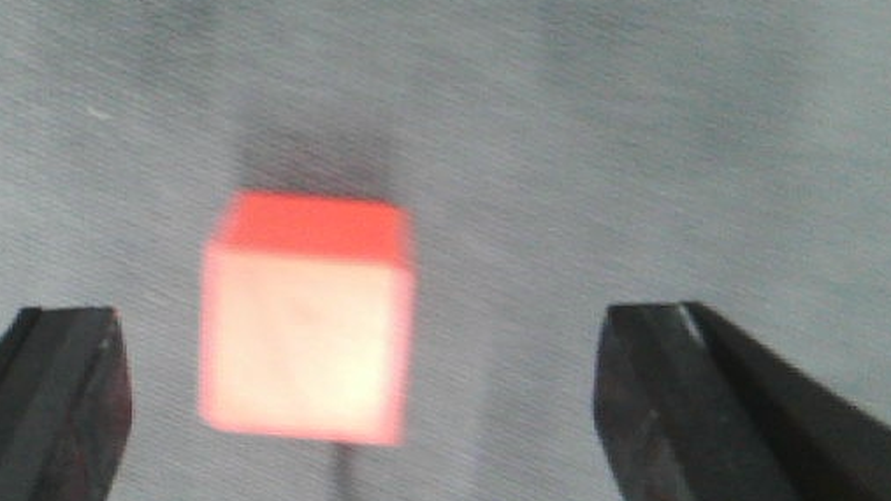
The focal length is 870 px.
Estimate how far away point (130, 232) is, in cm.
18.2
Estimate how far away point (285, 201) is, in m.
0.17
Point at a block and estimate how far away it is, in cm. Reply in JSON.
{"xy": [308, 320], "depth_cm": 14.6}
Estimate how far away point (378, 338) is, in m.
0.15
